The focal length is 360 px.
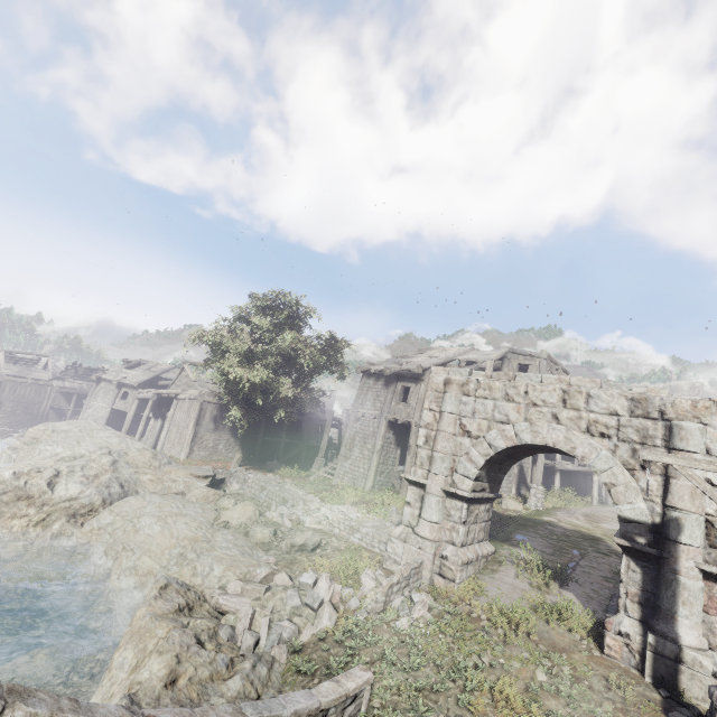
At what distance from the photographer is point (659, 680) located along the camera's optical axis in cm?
693

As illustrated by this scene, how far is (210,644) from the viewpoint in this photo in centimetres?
744

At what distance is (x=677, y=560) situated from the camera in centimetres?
738

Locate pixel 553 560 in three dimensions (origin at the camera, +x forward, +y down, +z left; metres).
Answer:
(11.92, 6.72, -6.50)

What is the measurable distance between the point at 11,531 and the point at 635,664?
1803cm

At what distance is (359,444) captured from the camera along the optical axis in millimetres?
22312

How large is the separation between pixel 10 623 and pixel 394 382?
17945 mm

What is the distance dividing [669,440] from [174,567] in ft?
41.8

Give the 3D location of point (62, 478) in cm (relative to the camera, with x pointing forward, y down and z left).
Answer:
(1359, 457, 1124)

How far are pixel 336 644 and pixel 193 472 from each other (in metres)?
12.6

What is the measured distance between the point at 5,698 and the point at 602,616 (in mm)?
11459

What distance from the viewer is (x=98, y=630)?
9.90 meters

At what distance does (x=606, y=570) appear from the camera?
11469 millimetres

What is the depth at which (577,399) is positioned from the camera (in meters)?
9.52

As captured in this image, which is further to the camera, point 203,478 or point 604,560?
point 203,478

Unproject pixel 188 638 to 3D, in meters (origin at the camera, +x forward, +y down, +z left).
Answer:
(6.87, 5.36, 3.25)

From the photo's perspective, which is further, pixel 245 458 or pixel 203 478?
pixel 245 458

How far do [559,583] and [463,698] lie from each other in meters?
5.60

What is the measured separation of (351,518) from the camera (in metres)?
14.5

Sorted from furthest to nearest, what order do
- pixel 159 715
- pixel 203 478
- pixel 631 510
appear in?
pixel 203 478 → pixel 631 510 → pixel 159 715

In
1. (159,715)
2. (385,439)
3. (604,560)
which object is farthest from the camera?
(385,439)

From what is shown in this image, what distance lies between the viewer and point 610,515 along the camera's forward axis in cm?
1969

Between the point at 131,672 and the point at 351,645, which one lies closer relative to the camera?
the point at 131,672
